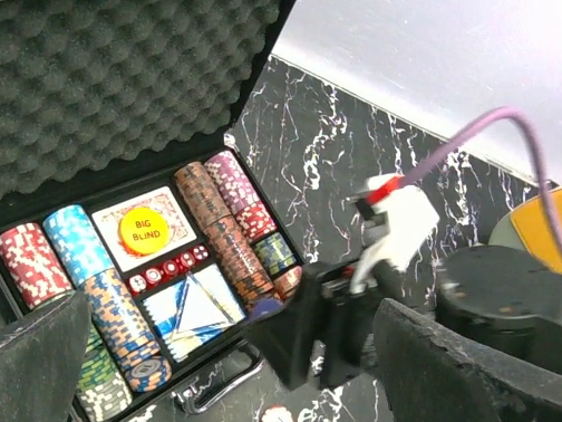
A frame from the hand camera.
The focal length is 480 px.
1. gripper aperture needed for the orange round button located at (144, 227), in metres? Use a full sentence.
The orange round button located at (144, 227) is roughly 0.050 metres across.
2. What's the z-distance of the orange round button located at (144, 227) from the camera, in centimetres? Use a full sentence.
The orange round button located at (144, 227) lies at roughly 47.6 centimetres from the camera.
